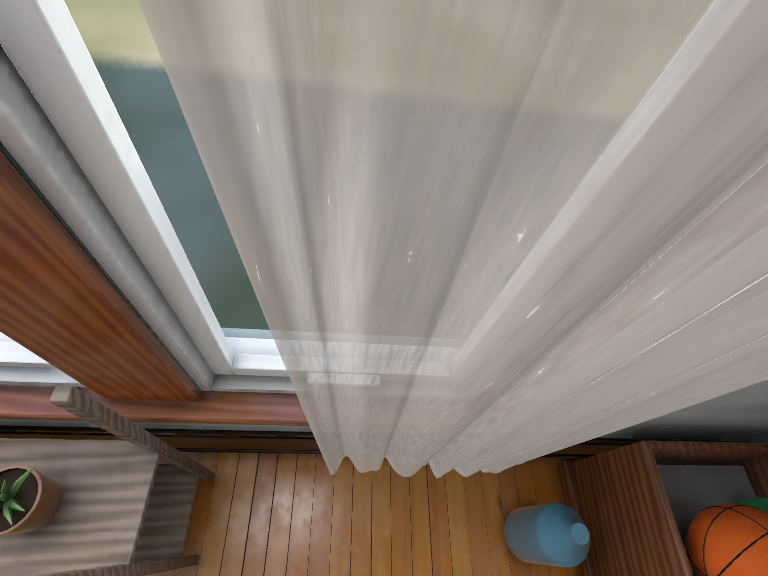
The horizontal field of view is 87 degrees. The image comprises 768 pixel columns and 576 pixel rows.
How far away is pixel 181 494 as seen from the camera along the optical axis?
39.64 inches

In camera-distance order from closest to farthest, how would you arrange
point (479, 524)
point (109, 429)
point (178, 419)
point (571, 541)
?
point (109, 429) → point (178, 419) → point (571, 541) → point (479, 524)

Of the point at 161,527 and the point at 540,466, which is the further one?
the point at 540,466

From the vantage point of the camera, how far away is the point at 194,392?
753 millimetres

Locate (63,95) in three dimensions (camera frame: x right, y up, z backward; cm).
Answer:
(-23.1, 13.9, -29.3)

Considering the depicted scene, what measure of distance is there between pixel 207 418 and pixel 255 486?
0.524 meters

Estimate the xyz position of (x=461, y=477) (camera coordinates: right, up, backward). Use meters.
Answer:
(0.241, -0.589, -1.263)

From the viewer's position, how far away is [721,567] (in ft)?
2.661

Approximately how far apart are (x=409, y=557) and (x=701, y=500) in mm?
766

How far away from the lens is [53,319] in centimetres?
48.5

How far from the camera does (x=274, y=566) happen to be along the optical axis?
108.5cm

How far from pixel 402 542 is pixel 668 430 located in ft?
2.627

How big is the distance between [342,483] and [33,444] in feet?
2.477

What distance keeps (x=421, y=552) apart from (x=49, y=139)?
125.1 centimetres

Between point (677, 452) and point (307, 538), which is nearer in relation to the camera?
point (677, 452)

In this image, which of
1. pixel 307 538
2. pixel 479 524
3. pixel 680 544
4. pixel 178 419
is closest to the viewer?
pixel 178 419

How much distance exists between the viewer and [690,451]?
997mm

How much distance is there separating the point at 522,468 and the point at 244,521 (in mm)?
852

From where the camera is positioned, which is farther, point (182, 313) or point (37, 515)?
point (37, 515)

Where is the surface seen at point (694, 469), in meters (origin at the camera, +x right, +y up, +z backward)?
(0.807, -0.471, -1.054)

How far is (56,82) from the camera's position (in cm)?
28.4

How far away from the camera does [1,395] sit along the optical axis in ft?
2.442

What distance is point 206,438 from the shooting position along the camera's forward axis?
3.552 ft
